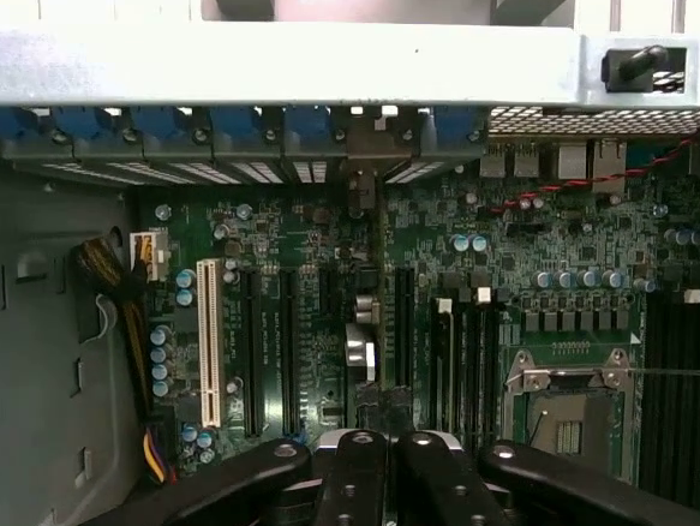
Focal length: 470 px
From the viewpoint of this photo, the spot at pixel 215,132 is 14 cm away.
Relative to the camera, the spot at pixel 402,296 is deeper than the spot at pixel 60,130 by 12 cm.
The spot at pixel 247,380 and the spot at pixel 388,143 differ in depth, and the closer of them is the spot at pixel 388,143.
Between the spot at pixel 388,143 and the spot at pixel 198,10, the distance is 18 cm.
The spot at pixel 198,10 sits 26 cm from the camera.
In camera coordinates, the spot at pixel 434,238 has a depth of 25 cm.
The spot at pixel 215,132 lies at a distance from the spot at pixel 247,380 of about 15 cm.
